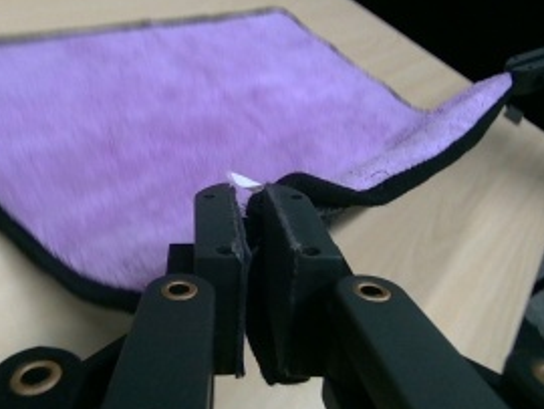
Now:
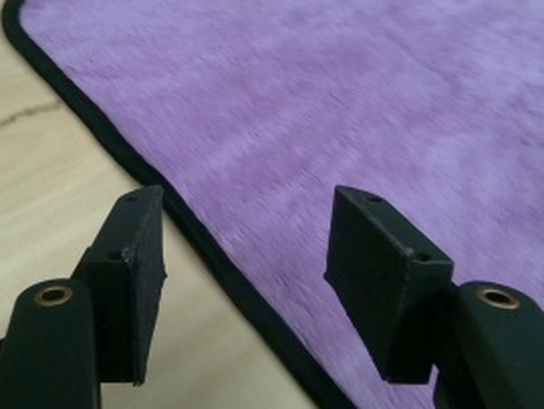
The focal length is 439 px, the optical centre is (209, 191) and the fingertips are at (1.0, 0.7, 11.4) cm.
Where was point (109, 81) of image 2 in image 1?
out of view
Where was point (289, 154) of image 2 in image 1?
[144, 209]
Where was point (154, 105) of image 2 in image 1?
[24, 163]
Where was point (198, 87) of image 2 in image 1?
[68, 149]
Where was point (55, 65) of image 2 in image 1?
out of view
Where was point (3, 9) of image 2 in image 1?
out of view
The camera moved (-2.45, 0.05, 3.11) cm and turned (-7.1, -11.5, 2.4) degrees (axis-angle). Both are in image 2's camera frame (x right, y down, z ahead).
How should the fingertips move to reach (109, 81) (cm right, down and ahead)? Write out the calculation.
In image 1: out of view, so can't triangulate
Estimated depth ≈ 21.4 cm
Right of the camera = (x - centre x) · depth / focal length = (109 - 209) · 21.4 / 439 = -4.9 cm
Down from the camera = (y - centre y) · depth / focal length = (81 - 191) · 21.4 / 439 = -5.4 cm
Offset = (right, down, depth) - fingertips = (-4.9, -5.4, 21.4) - (1.0, 0.7, 11.4) = (-5.9, -6.1, 10.0) cm
Would the fingertips close on that exact spot? no
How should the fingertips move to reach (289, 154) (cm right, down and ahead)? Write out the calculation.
In image 1: (144, 209)
Lens distortion: small
With the camera's turn undone = (144, 209) rotated by (7.1, 11.5, -2.4) degrees = (232, 155)
Shift in x = 232 - 289 = -57 px
Pixels from centre = 232 - 209 = 23 px
Depth = (focal length · move right - pixels from centre · move ahead) / shift = (439 · (-2.45) - 23 · 3.11) / (-57) = (-1075.55 - 71.53) / (-57) = -1147.08 / (-57) = 20.1 cm
Right of the camera = (x - centre x) · depth / focal length = (289 - 209) · 20.1 / 439 = 3.7 cm
Down from the camera = (y - centre y) · depth / focal length = (154 - 191) · 20.1 / 439 = -1.7 cm
Offset = (right, down, depth) - fingertips = (3.7, -1.7, 20.1) - (1.0, 0.7, 11.4) = (2.7, -2.4, 8.7) cm
Would the fingertips close on that exact spot? no
